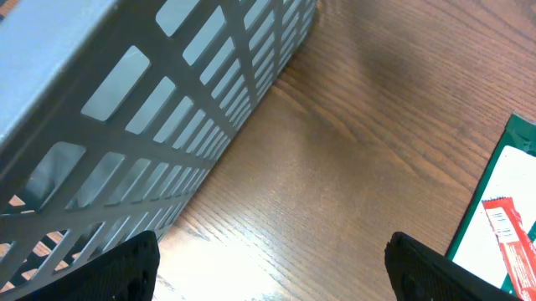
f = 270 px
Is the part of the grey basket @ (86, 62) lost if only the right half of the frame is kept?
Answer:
yes
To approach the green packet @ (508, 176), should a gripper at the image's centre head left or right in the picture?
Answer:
right
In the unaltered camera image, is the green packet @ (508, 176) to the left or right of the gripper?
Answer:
right
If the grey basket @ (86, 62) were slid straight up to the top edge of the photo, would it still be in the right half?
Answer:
no
